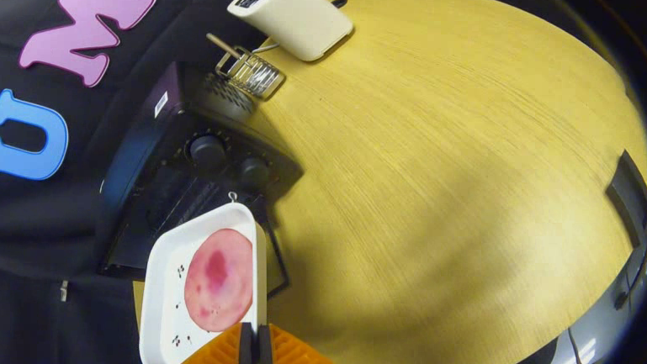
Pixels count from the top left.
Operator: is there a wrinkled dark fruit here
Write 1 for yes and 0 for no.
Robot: 0
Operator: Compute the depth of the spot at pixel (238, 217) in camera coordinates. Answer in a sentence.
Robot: The distance between the lens and the spot at pixel (238, 217) is 18.5 centimetres.
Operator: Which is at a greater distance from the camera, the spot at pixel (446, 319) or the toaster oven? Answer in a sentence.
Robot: Depth comparison of the spot at pixel (446, 319) and the toaster oven: the farther is the toaster oven.
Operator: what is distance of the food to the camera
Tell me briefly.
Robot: The food lies at roughly 17.0 centimetres from the camera.
